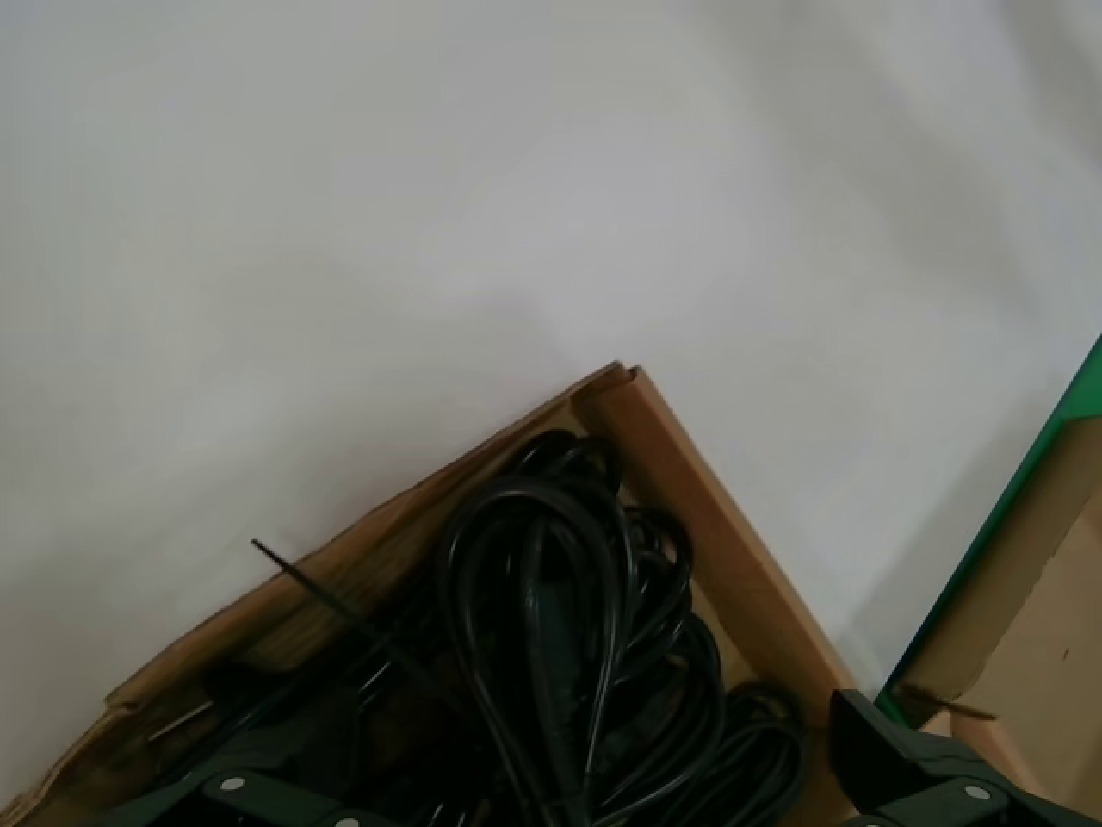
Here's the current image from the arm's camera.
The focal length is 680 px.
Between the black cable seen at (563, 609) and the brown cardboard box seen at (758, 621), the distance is 9.9 centimetres.
